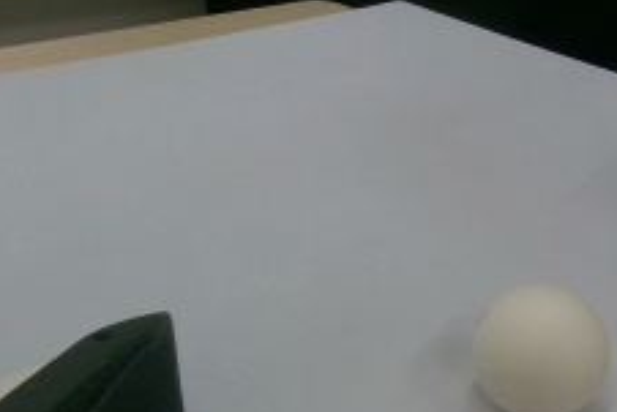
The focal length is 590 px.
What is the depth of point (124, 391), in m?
0.073
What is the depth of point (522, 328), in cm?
16.4
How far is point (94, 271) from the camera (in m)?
0.211
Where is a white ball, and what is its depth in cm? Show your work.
Pixel: (541, 342)
Opposite edges: (476, 353), (607, 353)
Size in pixels = 607 - 476 = 131 px
Real size ~ 3.7 cm
Depth = focal length * real size / size in pixels = 590 * 3.7 / 131 = 16.7 cm
